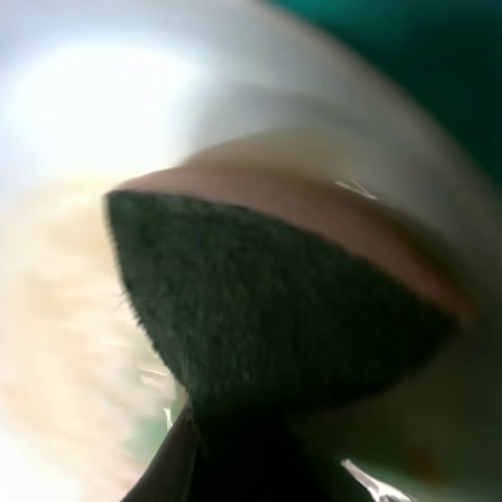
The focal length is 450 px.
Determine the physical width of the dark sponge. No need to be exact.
3 centimeters

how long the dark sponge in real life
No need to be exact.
6 centimeters

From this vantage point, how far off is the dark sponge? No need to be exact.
7 centimeters

